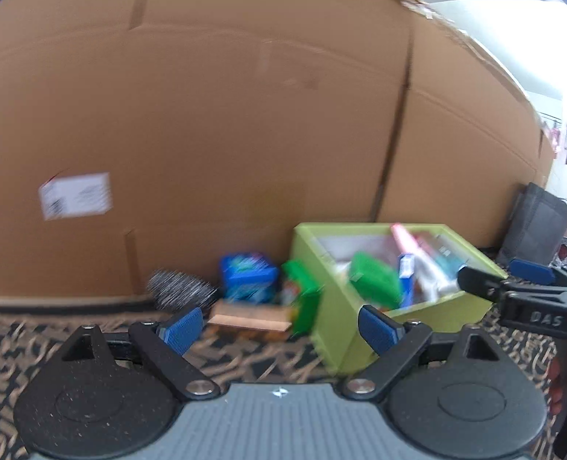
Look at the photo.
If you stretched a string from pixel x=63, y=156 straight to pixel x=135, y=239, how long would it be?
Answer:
0.126 m
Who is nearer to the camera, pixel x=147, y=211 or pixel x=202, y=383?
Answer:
Pixel x=202, y=383
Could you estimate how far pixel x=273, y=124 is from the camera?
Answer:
0.283 m
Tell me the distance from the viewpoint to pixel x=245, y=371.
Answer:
0.221 m
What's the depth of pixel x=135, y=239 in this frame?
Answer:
0.271 m
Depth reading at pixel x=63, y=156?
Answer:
0.206 m
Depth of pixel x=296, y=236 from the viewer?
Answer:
0.321 m
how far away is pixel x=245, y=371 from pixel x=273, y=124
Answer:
0.251 m
